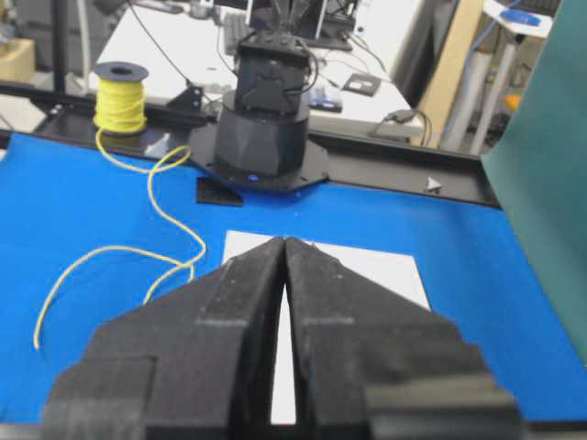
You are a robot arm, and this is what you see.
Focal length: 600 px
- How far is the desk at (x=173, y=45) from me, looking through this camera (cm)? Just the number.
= 124.7
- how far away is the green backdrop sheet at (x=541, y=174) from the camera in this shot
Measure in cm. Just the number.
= 69.8
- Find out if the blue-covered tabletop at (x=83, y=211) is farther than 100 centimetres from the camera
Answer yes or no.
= No
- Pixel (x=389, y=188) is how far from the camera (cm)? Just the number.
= 83.2
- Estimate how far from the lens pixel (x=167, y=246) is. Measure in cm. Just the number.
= 62.8
